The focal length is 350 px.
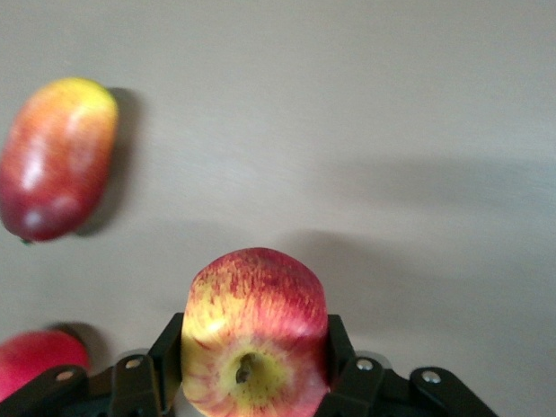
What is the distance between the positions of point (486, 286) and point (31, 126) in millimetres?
310

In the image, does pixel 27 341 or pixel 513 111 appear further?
pixel 27 341

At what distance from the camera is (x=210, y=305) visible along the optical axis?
0.437 ft

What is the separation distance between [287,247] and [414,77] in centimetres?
14.1

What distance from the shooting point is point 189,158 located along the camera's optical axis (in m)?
0.255

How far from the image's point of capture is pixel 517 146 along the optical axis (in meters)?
0.218

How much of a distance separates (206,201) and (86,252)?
11.1 cm

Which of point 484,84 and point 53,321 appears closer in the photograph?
point 484,84

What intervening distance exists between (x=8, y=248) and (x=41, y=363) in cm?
10.9

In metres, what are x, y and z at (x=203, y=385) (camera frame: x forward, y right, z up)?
(0.133, -0.029, -0.068)

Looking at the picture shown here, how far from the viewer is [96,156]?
231 millimetres

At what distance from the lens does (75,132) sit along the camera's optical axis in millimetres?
219

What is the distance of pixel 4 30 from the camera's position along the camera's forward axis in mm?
271

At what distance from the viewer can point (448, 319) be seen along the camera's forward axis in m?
0.235

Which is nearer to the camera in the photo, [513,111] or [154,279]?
[513,111]

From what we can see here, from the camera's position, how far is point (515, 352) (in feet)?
0.755

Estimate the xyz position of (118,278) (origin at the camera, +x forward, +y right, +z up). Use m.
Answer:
(0.275, -0.127, -0.055)

